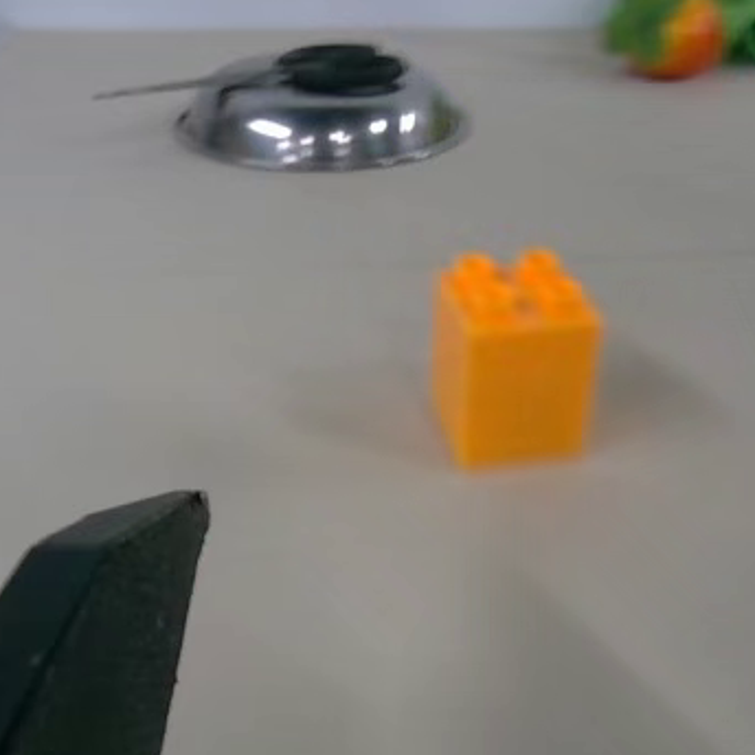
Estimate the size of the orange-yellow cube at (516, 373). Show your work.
Real span ≈ 5.0 cm
Edges: (516, 262), (516, 459)
Span in pixels = 459 - 262 = 197 px
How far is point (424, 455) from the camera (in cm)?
22.1
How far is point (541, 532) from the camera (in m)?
0.200
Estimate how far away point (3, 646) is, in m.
0.064
